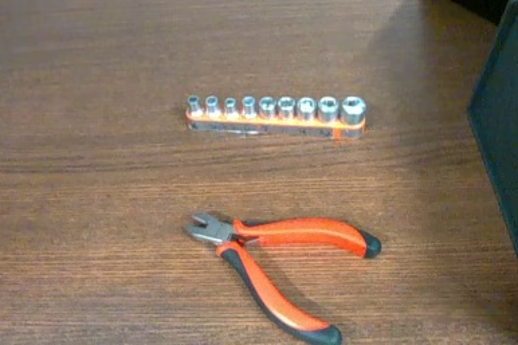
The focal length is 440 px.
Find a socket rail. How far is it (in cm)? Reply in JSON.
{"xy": [303, 116], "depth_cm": 28.6}
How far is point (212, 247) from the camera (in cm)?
25.4
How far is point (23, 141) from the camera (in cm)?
31.1
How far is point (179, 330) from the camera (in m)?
0.229
